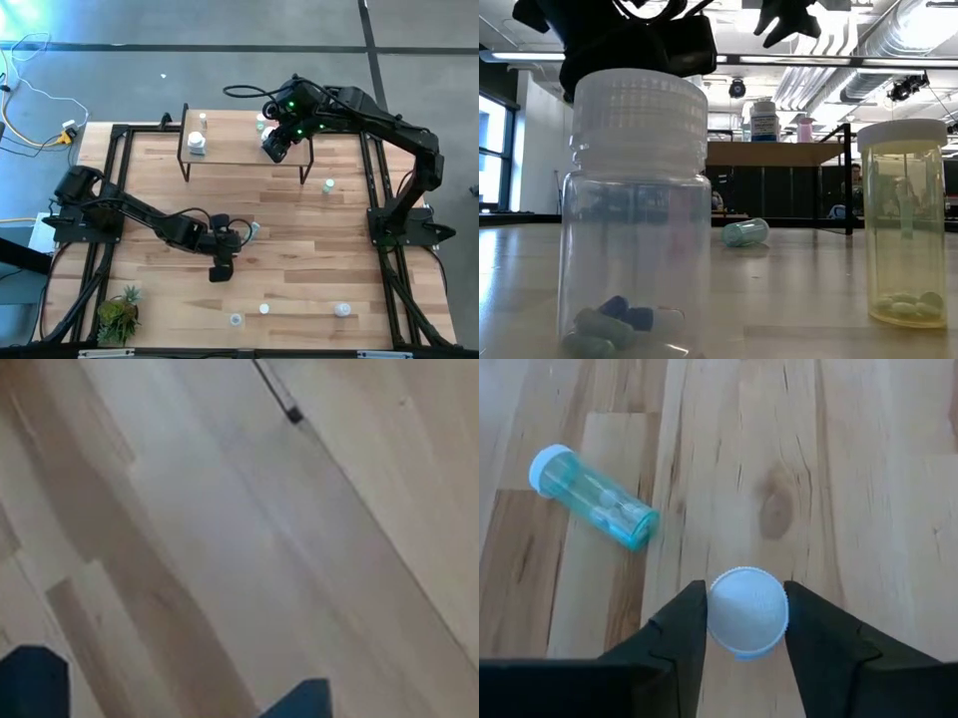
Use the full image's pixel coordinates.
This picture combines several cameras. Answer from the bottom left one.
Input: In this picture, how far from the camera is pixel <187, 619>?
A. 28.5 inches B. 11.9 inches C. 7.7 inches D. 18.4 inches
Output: D
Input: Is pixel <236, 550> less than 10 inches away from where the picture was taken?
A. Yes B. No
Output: B
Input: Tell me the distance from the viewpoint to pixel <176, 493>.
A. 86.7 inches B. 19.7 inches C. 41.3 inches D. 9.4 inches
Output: B
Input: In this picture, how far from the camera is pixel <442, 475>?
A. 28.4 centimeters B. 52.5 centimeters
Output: A
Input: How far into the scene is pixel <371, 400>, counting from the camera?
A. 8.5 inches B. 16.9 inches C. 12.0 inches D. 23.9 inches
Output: C
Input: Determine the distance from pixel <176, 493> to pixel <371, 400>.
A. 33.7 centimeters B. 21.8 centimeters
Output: B
